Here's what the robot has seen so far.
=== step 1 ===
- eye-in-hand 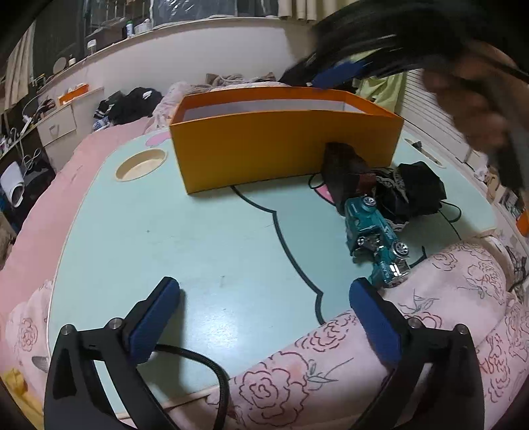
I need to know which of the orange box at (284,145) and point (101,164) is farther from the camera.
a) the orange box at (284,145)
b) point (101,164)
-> b)
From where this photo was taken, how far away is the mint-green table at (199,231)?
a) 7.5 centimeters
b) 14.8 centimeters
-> b)
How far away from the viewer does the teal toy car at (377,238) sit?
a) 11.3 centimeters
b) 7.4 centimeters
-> a)
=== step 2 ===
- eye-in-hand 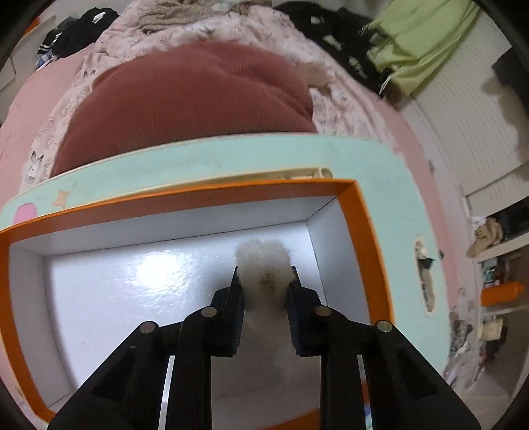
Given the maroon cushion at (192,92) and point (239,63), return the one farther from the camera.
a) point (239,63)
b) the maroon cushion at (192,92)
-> a)
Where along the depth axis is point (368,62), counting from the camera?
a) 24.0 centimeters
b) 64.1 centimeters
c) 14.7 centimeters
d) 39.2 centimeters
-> b)
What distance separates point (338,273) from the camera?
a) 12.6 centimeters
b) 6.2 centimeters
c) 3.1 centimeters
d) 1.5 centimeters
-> a)
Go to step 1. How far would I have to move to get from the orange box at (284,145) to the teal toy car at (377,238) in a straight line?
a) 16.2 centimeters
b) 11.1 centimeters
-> b)
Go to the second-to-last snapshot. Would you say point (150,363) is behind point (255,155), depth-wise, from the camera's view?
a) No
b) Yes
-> a)
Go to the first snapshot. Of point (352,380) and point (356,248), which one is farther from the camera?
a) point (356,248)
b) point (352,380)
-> a)
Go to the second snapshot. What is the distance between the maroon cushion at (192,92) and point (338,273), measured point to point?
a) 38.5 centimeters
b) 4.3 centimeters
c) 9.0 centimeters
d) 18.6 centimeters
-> d)
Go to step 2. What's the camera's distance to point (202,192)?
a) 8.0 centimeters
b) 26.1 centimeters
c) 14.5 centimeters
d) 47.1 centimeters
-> a)
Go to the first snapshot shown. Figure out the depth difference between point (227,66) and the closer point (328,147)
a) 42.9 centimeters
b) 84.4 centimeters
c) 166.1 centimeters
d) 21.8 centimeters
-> b)
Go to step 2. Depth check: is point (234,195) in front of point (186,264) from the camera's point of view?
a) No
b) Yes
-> b)
